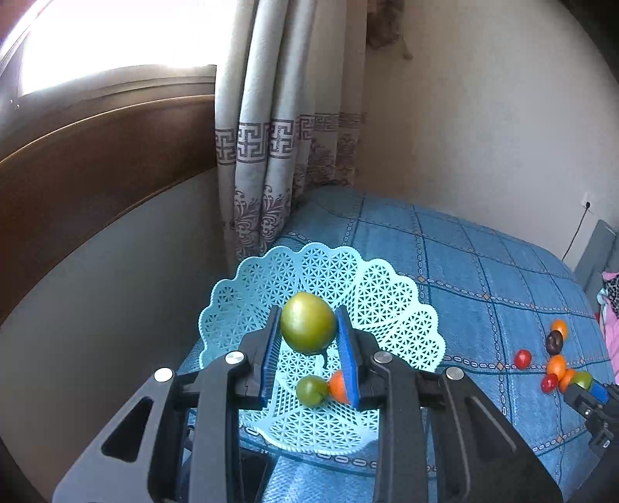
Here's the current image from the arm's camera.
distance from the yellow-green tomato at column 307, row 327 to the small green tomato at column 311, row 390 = 10.0cm
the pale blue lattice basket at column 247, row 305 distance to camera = 23.4cm
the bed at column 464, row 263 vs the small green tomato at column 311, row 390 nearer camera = The small green tomato
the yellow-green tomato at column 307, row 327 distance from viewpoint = 10.5cm
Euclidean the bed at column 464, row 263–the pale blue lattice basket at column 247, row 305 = 36.8cm
